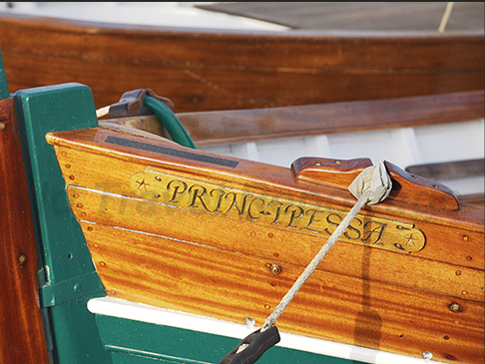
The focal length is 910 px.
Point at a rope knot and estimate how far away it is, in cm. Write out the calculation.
Location: (372, 183)
Endpoints: (354, 195), (388, 175)
Size in pixels = √((388 - 354)² + (195 - 175)²) = 39 px
Actual size ≈ 5.4 cm
Distance = focal length × actual size / size in pixels = 910 × 5.4 / 39 = 126.0 cm
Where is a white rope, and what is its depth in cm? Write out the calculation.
Location: (364, 194)
Endpoints: (262, 330), (384, 167)
Size in pixels = √((384 - 262)² + (330 - 167)²) = 204 px
Actual size ≈ 27.4 cm
Distance = focal length × actual size / size in pixels = 910 × 27.4 / 204 = 122.2 cm
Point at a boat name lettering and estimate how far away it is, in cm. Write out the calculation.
Location: (274, 211)
Endpoints: (131, 182), (424, 243)
Size in pixels = √((424 - 131)² + (243 - 182)²) = 299 px
Actual size ≈ 41.8 cm
Distance = focal length × actual size / size in pixels = 910 × 41.8 / 299 = 127.2 cm
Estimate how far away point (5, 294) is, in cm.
134.1
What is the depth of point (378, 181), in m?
1.22
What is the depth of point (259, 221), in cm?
128.0
